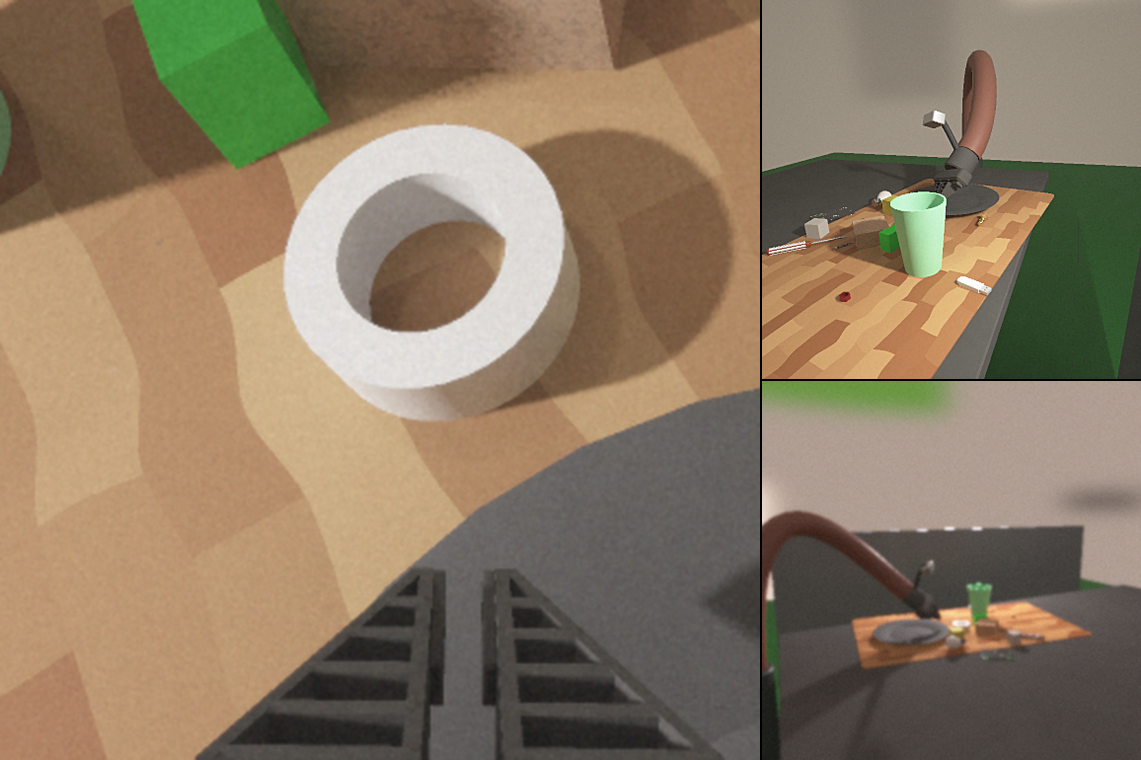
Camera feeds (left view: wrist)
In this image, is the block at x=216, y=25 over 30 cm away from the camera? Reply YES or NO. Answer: NO
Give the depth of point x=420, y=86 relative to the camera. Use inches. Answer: 9.2 in
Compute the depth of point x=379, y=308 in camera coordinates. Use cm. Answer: 22.0 cm
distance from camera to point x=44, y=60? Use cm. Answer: 27.1 cm
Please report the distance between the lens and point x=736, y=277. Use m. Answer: 0.198 m
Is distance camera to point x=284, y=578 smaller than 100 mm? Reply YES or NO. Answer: NO
